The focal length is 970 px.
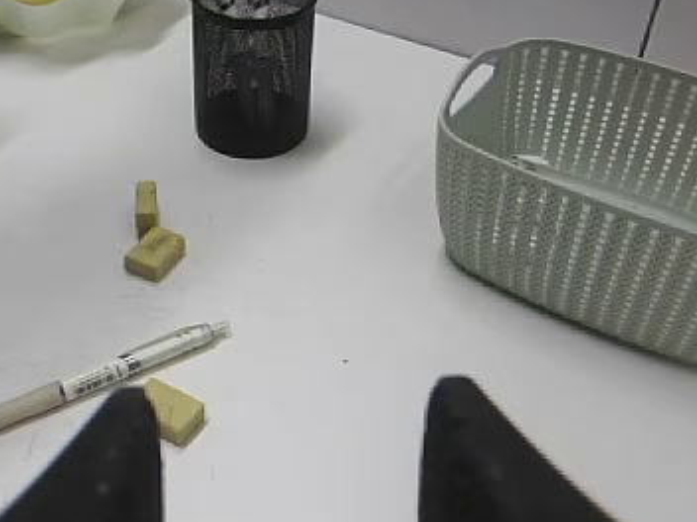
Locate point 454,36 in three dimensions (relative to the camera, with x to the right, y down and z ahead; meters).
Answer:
(0.083, -0.176, 0.764)

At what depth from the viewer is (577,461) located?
0.46 metres

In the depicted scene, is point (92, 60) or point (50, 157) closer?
point (50, 157)

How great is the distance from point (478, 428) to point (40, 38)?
0.70 meters

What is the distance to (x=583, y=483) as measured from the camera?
1.492ft

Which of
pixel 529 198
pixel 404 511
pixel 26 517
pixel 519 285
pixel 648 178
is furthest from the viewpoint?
pixel 648 178

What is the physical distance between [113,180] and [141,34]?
7.65 inches

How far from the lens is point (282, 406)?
475 mm

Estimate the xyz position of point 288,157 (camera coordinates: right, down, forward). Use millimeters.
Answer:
(-40, -69, 641)

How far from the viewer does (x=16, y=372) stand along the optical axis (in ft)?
1.57

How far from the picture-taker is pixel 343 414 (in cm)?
47.5

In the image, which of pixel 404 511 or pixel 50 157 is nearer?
pixel 404 511

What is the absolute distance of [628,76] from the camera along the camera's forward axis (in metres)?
0.59

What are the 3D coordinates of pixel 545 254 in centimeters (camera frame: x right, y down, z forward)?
(10.2, -0.4, 50.9)

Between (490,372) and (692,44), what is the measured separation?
0.32 meters

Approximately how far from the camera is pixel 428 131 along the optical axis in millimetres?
678

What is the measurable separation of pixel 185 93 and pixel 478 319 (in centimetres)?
28.9

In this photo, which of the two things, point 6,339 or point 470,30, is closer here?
point 6,339

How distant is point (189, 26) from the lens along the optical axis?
2.528 ft

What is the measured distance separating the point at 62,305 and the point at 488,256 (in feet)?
0.76

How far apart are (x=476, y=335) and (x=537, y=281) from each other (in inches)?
1.72

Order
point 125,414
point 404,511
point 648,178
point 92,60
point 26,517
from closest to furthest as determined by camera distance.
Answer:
1. point 26,517
2. point 125,414
3. point 404,511
4. point 648,178
5. point 92,60

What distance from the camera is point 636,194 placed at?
0.62 m
